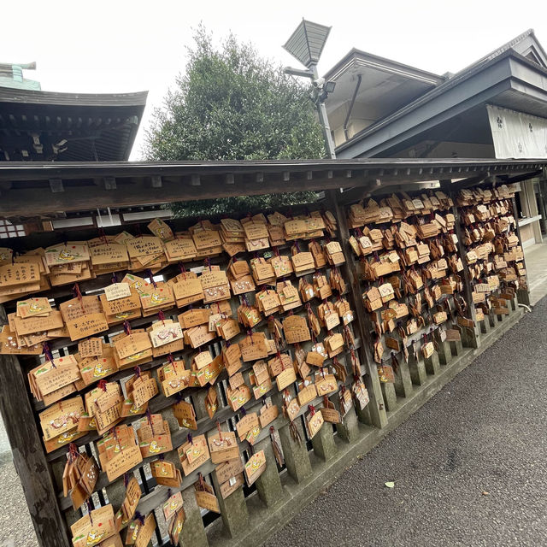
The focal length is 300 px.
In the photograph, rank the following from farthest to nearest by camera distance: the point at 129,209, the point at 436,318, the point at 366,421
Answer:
the point at 129,209 > the point at 436,318 > the point at 366,421

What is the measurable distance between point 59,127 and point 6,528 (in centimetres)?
589

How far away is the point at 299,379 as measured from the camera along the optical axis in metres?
2.90

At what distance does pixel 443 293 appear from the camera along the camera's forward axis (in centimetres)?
437

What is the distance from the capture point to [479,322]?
514 cm

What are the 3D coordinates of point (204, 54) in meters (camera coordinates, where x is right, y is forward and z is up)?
(-2.37, 10.42, 7.54)

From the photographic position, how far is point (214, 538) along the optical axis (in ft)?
8.01

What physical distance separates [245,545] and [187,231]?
2.54 meters

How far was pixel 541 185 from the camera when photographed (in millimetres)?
14789

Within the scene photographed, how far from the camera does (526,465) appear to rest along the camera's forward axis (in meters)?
2.72

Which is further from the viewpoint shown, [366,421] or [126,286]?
[366,421]

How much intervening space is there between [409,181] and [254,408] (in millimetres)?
2843

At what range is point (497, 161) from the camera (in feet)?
13.9

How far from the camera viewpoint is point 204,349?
7.91 ft

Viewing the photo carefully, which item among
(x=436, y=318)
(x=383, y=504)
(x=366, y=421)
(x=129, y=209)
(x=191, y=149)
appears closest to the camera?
(x=383, y=504)

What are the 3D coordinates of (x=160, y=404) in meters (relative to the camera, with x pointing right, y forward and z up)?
(-0.82, 2.18, -0.94)

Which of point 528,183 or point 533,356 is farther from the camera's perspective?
point 528,183

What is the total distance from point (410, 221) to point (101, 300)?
3718 mm

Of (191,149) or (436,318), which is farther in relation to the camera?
(191,149)

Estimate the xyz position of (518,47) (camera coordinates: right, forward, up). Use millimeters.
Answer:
(6717, 8312, 6202)

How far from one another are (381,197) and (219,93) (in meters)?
8.75

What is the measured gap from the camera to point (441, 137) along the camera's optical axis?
8.26 m

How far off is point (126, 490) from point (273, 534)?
1.35 m
